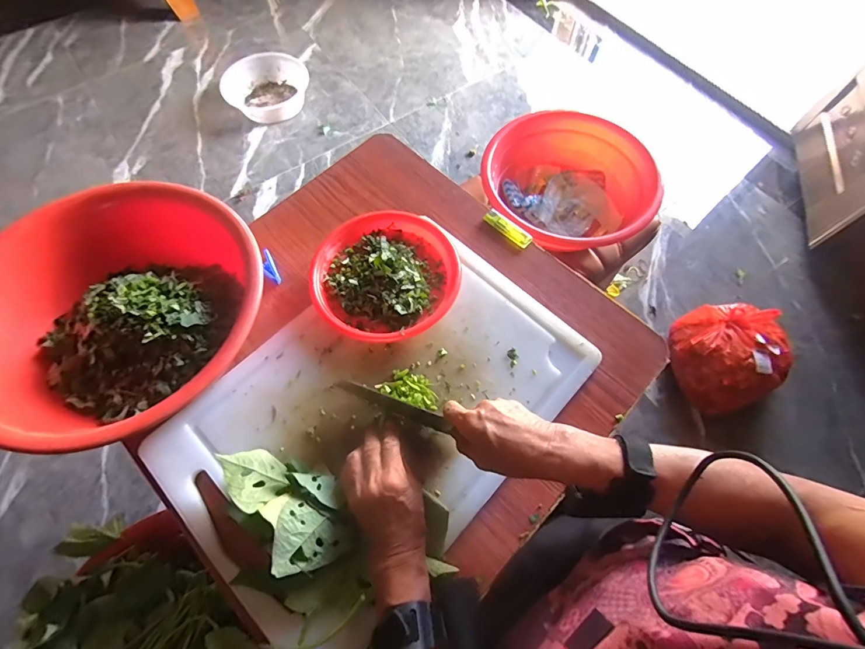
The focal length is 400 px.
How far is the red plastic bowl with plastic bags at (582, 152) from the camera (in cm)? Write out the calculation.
Edges: (480, 180), (661, 180)
Physical size ≈ 35.8 cm
Size in pixels = 661 − 480 = 181 px
Distance = focal length × physical size / size in pixels = 400 × 35.8 / 181 = 79.1 cm
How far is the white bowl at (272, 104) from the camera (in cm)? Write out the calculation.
Edges: (219, 83), (309, 83)
Physical size ≈ 31.9 cm
Size in pixels = 309 − 219 = 90 px
Distance = focal length × physical size / size in pixels = 400 × 31.9 / 90 = 141.8 cm
